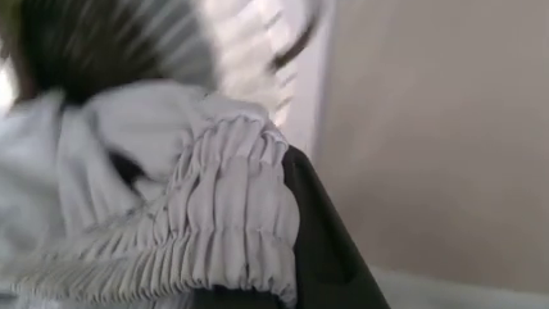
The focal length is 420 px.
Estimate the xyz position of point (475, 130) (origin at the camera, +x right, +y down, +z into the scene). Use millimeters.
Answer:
(395, -48, 858)

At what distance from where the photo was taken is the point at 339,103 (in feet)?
3.63

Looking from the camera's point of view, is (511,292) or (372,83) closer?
(511,292)

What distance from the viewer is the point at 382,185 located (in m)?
0.96

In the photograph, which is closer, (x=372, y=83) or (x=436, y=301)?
(x=436, y=301)

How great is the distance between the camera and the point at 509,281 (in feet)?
2.47

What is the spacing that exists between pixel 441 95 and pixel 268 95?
1.804 ft

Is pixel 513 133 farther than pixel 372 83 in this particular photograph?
No

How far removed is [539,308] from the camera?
0.72 metres

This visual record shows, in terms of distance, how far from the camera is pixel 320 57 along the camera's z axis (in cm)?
119.1

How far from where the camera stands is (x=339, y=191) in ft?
3.39

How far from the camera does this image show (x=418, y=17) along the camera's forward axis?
101.5 cm

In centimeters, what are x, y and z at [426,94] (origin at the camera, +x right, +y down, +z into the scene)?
(33.1, -13.3, 94.7)

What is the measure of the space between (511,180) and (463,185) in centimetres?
8.1

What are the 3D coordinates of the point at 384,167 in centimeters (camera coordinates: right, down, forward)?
(24.7, 2.9, 96.9)

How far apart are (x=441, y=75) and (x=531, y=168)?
0.892ft

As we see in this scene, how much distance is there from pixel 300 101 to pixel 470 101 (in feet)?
1.36

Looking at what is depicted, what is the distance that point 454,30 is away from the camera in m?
0.95

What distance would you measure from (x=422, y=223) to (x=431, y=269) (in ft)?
0.31

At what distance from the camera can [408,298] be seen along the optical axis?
2.850 feet

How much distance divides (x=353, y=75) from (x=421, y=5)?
22.0cm
